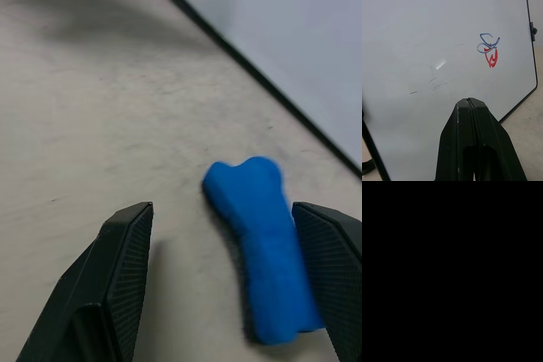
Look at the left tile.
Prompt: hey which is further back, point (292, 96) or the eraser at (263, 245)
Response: Probably point (292, 96).

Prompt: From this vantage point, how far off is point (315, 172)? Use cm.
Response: Somewhere near 17.1 centimeters.

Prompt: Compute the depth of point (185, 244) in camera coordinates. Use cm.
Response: Close to 12.1 centimeters.

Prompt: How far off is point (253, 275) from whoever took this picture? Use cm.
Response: Approximately 10.7 centimeters.

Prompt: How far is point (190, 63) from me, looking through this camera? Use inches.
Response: The camera is 7.8 inches from point (190, 63).

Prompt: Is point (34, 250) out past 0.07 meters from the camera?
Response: yes

